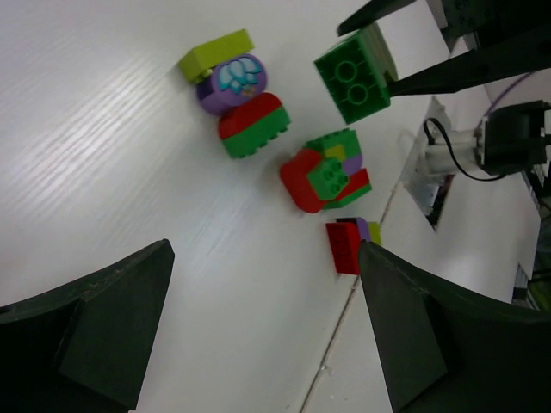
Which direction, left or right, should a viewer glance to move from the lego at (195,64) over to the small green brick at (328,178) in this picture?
right
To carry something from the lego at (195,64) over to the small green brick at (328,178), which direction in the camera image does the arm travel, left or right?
right
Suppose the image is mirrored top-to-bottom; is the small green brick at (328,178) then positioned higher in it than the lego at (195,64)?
yes
